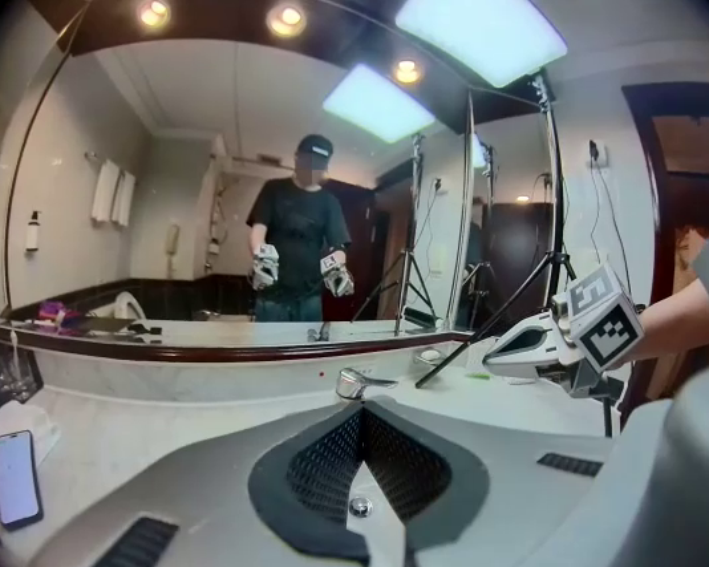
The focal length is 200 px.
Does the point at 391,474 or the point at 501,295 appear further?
the point at 501,295

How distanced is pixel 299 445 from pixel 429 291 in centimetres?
111.2

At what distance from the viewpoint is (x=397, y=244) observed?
2.19 metres

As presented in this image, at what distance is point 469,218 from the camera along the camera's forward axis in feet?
2.06

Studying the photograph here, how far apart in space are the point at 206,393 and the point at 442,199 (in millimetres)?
1291

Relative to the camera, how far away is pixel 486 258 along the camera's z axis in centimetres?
85.1

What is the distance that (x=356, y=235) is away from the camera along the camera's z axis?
6.743ft

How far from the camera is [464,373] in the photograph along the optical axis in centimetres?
58.5

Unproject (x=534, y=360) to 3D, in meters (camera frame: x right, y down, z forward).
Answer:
(0.209, 0.086, 0.172)

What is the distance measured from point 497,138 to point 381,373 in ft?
4.02

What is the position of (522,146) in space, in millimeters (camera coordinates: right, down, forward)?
(812, -695, 705)

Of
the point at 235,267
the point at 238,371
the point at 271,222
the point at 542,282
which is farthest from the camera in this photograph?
the point at 235,267

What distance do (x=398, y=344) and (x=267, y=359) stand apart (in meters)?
0.34

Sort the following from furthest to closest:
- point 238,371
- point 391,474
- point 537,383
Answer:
point 537,383, point 238,371, point 391,474

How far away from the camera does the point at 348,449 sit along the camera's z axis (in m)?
0.08

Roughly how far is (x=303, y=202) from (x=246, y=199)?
1275mm

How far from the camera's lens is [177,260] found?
140.8cm

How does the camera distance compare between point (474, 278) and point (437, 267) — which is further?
point (437, 267)

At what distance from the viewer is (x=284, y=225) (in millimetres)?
972

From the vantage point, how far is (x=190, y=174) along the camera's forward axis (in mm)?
1327

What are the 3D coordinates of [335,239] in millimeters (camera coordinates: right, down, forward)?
(-106, -242, 1088)

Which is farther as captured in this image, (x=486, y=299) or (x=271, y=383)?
(x=486, y=299)

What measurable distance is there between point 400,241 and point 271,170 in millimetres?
1572
